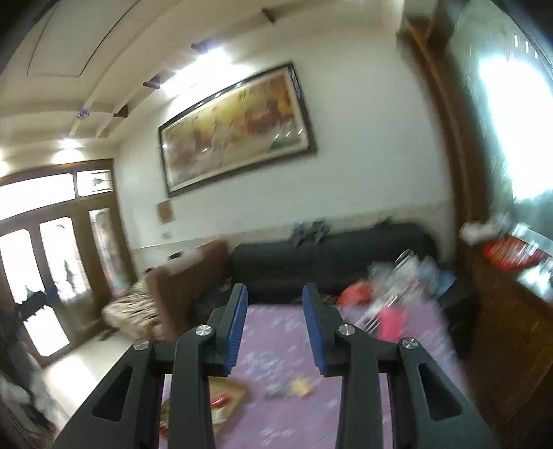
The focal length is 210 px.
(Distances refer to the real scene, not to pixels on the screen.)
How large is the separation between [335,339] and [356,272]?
1.61m

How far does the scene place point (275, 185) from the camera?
194.6 centimetres

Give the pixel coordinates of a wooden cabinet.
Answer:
(512, 311)

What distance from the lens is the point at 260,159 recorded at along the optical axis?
1.92 meters

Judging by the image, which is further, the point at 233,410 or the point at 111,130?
the point at 111,130

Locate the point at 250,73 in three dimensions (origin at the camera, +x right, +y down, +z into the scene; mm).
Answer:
(-266, -1681, 1759)

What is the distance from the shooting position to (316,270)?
1662 millimetres

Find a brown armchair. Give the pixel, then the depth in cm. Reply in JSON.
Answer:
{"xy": [187, 287], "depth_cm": 164.8}

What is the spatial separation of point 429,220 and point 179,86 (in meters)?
3.10

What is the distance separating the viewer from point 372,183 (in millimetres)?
1631

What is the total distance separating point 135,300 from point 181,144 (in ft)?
6.66

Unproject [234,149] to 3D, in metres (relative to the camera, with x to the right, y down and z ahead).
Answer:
(-0.414, -0.851, 1.990)

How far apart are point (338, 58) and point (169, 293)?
8.416 feet

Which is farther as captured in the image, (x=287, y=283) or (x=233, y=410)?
(x=287, y=283)

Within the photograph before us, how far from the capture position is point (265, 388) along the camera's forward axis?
0.51 meters

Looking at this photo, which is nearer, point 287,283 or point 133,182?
point 287,283

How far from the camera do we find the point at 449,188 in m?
1.36

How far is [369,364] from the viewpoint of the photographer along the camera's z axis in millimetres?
54

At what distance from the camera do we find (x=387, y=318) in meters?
0.55
